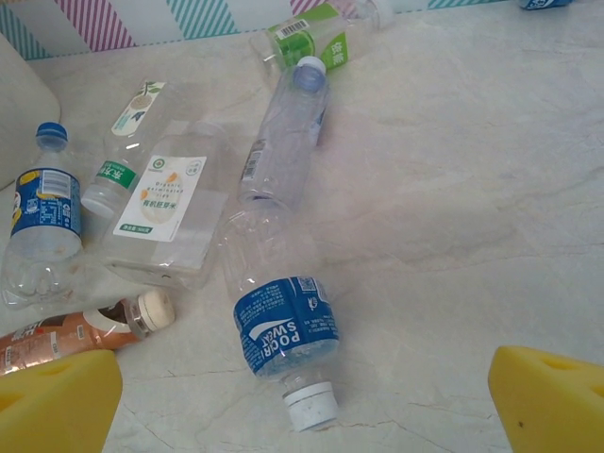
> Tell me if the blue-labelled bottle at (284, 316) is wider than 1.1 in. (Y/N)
Y.
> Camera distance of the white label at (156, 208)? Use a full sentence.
The camera is separated from the white label at (156, 208) by 12.5 in.
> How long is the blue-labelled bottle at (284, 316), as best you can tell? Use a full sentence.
Taking its longest dimension, the blue-labelled bottle at (284, 316) measures about 6.7 in.
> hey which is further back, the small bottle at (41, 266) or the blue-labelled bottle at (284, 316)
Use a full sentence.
Of the pair the small bottle at (41, 266) and the blue-labelled bottle at (284, 316), the one farther out is the small bottle.
